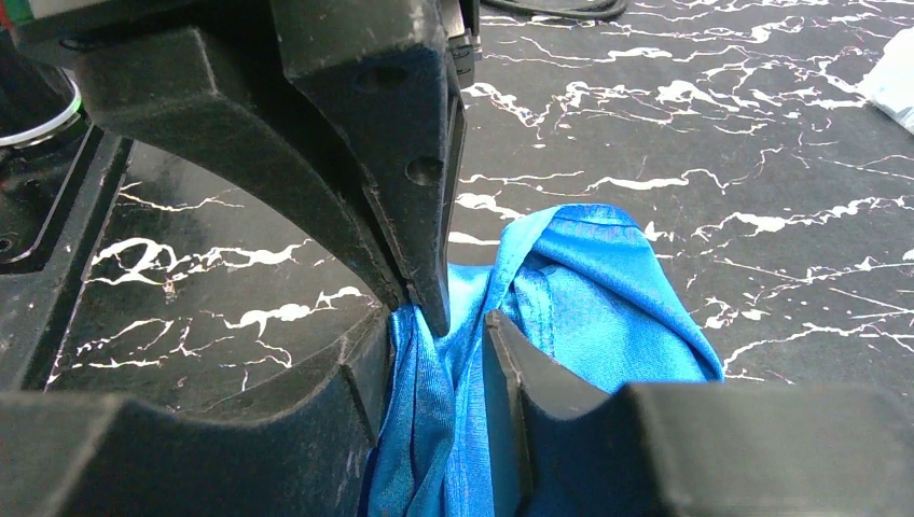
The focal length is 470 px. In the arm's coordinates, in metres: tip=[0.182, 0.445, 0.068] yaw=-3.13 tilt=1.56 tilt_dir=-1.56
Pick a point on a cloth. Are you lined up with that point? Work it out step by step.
Cloth: at (576, 282)
Where the gripper would land if it went straight down: (433, 318)
Gap right in the picture: about 0.059 m
Gap up in the picture: about 0.035 m
Picture right, in the arm's axes = (cos(yaw), sin(yaw)) = (cos(-3.13), sin(-3.13)) = (-1.000, -0.012)
Picture up, in the arm's axes = (-sin(yaw), cos(yaw)) = (0.012, -1.000)
Move = gap right * picture right + gap up * picture up = 0.059 * (-1.000, -0.012) + 0.035 * (0.012, -1.000) = (-0.059, -0.036) m
Goal = tip + move = (0.182, 0.445) + (-0.059, -0.036) = (0.123, 0.409) m
Length of the move = sqrt((-0.059)^2 + (-0.036)^2) = 0.069 m
Lined up (within 0.02 m)? 0.069 >= 0.02, so no
